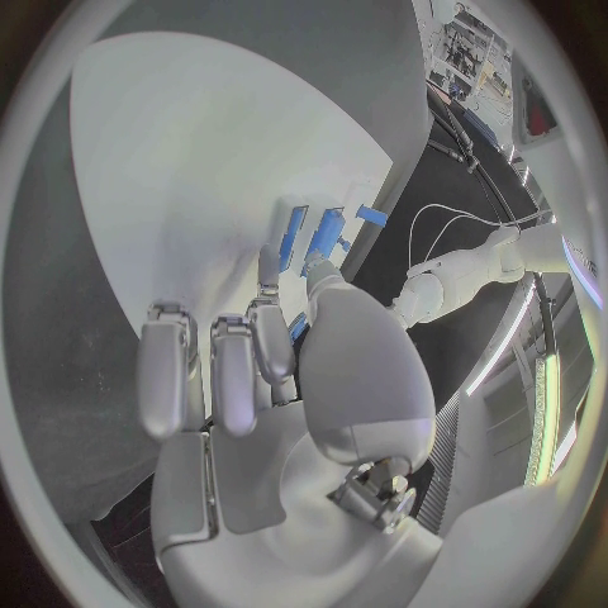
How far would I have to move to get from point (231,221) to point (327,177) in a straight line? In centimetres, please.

9.9cm.

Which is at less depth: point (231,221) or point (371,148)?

Point (231,221).

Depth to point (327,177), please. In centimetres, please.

14.2cm.

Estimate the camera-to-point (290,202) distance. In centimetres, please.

12.5cm.

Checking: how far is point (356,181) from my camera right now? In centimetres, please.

19.1cm.

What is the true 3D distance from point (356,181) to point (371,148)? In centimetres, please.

4.2cm.

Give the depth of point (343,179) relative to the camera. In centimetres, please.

16.5cm.

